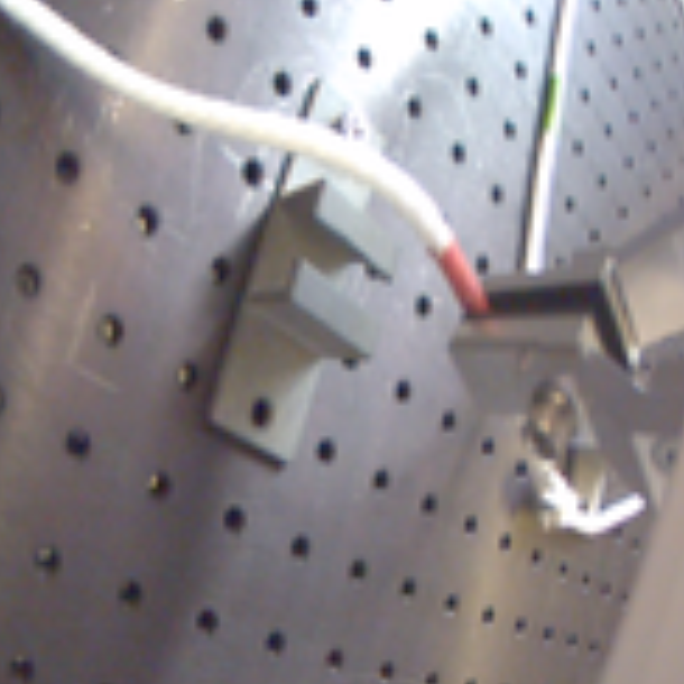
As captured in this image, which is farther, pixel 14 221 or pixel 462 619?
pixel 462 619

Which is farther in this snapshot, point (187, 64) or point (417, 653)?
point (417, 653)

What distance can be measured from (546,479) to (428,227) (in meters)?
0.153

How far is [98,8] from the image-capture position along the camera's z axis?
0.461 feet

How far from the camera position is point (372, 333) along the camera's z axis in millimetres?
159

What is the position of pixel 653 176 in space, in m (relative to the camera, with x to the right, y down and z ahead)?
(0.189, -0.076, 0.319)

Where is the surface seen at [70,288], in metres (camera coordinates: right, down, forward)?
(-0.069, -0.010, 0.139)

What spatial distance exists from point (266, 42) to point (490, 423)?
0.452ft

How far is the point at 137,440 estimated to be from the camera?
0.150 m

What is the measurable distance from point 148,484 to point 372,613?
86 mm

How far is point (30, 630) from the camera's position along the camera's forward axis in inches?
5.20

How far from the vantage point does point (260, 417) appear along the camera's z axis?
0.175 m

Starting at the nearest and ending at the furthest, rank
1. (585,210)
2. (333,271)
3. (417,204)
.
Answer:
(417,204), (333,271), (585,210)

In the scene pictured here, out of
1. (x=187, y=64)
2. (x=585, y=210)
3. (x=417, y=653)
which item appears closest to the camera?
(x=187, y=64)

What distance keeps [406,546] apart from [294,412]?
0.062 m

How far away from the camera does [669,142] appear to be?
0.336m

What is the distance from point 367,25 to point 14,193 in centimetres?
12.2

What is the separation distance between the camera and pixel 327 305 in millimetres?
151

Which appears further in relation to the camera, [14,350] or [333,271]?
[333,271]

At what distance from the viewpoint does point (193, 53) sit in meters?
0.157

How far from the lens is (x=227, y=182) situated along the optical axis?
164 mm

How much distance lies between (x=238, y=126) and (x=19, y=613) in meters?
0.108

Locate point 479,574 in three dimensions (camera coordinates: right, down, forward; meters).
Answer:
(0.055, 0.071, 0.228)
